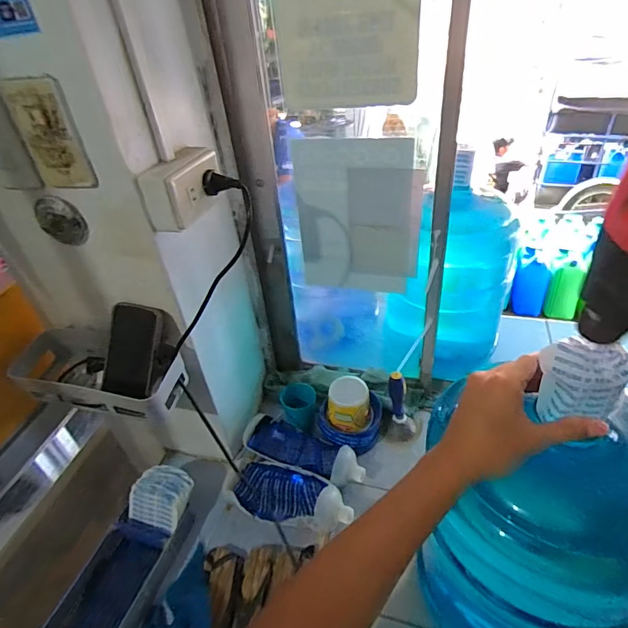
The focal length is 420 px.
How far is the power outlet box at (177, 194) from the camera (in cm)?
58.4
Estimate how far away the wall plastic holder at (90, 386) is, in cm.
69.1
